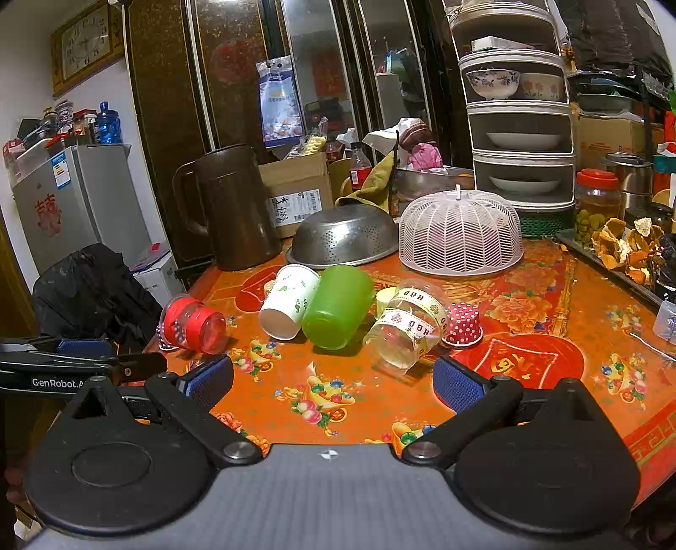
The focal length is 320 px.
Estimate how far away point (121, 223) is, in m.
1.35
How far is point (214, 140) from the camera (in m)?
1.08
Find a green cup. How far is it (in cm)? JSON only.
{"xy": [341, 302], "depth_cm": 32.9}
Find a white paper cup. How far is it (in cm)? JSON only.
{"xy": [280, 316], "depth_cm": 35.3}
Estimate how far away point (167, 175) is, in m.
1.11
